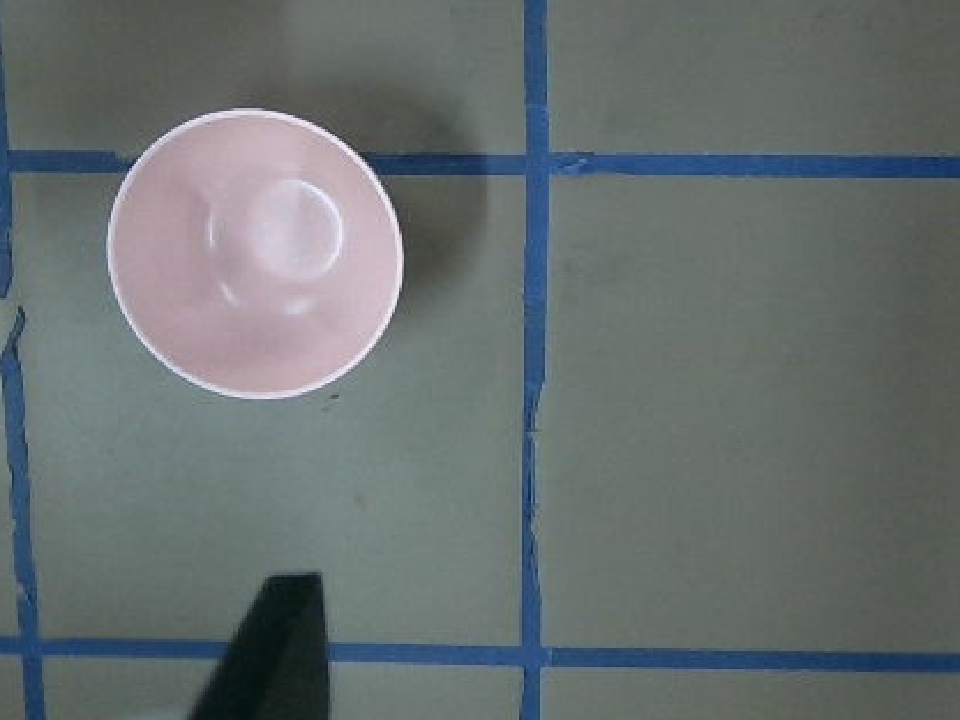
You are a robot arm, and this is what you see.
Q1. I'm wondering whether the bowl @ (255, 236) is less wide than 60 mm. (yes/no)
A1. no

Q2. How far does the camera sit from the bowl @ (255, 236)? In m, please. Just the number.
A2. 0.488

